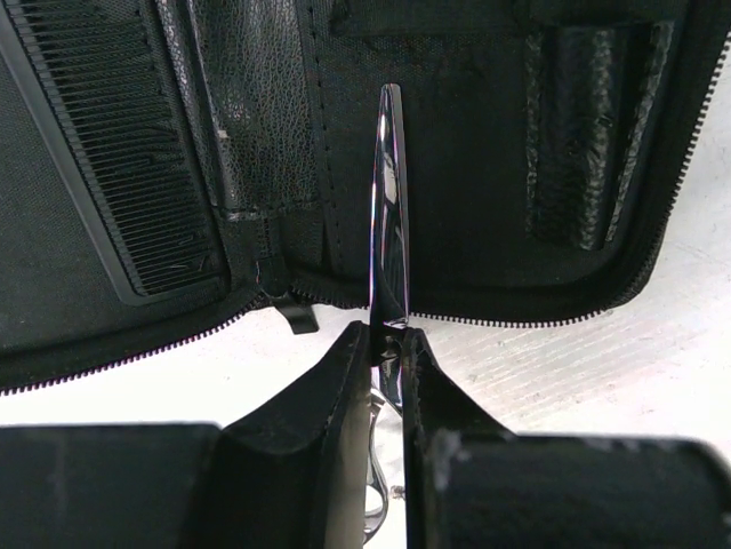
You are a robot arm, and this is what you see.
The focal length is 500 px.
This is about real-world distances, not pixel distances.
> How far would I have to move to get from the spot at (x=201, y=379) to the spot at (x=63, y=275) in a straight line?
0.070 meters
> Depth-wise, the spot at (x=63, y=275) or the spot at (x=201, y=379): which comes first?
the spot at (x=63, y=275)
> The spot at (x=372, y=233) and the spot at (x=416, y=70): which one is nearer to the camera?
the spot at (x=416, y=70)
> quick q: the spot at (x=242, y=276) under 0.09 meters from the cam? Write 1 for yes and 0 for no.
0
